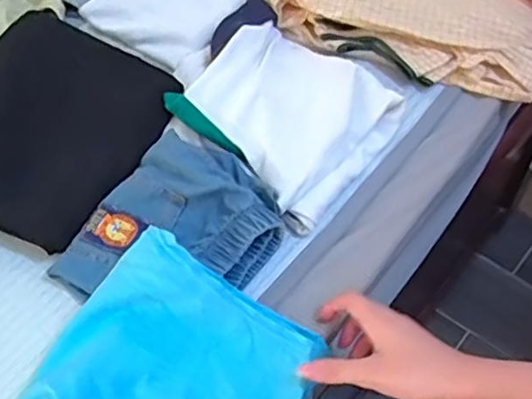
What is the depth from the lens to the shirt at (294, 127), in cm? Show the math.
Edge pixels: (220, 51), (359, 173)
Real size across the line of sight: about 18.0 cm
Size in pixels = sqrt((359 - 220)^2 + (173 - 51)^2) = 185 px
Focal length: about 650 px
Depth = focal length * real size / size in pixels = 650 * 18.0 / 185 = 63.2 cm
